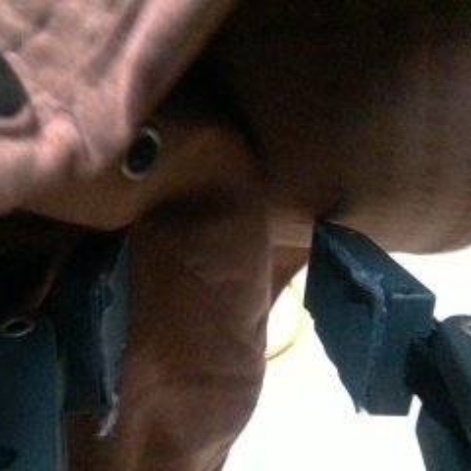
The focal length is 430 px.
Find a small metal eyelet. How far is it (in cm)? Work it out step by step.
Position in the image: (142, 154)
Opposite edges: (131, 176), (154, 131)
Size in the image = √((154 - 131)² + (176 - 131)²) = 51 px
Actual size ≈ 1.0 cm
Distance from the camera = focal length × actual size / size in the image = 430 × 1.0 / 51 = 8.4 cm
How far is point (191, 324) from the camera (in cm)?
12.8
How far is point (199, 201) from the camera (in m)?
0.11
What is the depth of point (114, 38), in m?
0.08
